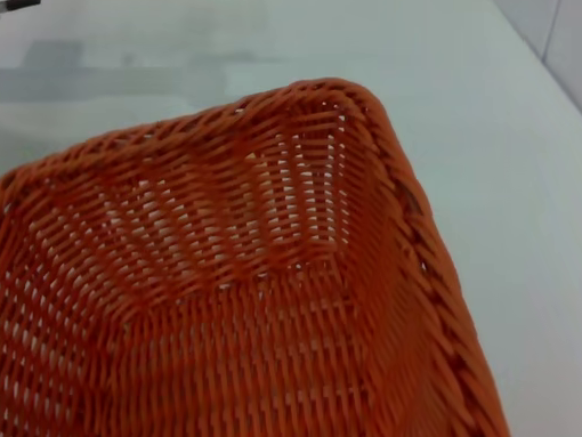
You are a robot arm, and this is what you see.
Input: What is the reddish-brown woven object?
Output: An empty wicker-style basket
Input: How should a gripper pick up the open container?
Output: Grip it by its thick braided rim and lift gently, keeping it level.
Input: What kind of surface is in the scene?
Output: It is a smooth, pale, slightly shiny surface, like a white tabletop.
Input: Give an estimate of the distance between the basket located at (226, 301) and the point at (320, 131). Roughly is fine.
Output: Roughly 5 inches
